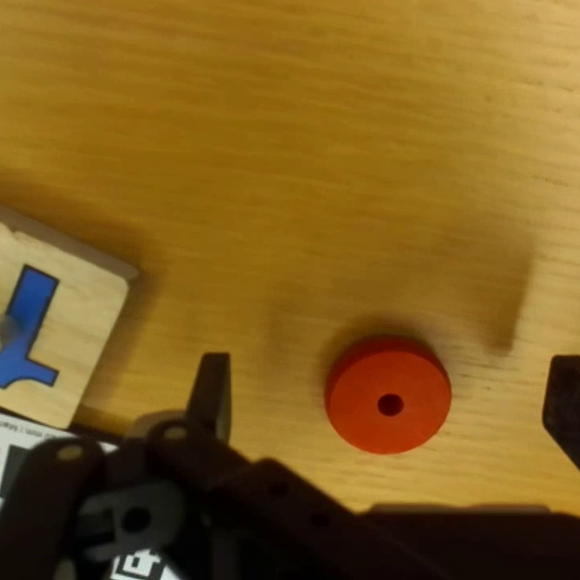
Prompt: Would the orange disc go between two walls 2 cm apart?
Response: No.

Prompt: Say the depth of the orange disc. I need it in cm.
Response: 17.3

